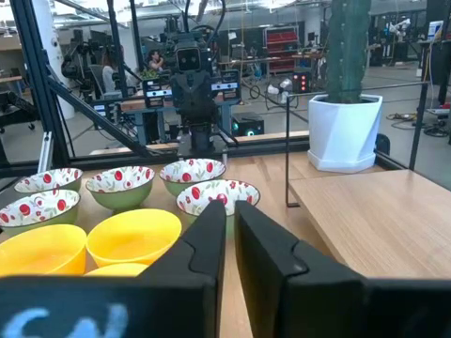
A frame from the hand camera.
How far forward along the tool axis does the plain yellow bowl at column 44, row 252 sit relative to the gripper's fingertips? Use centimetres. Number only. 27.3
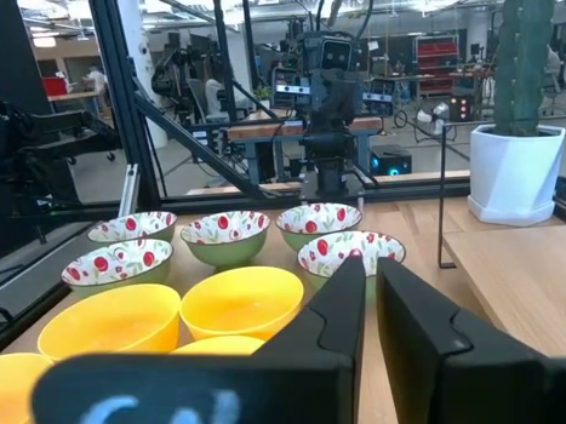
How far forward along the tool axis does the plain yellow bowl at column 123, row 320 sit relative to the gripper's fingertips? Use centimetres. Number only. 27.4
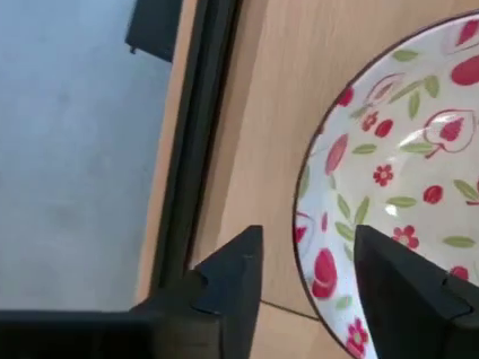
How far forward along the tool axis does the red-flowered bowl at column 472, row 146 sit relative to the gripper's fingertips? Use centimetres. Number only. 4.6
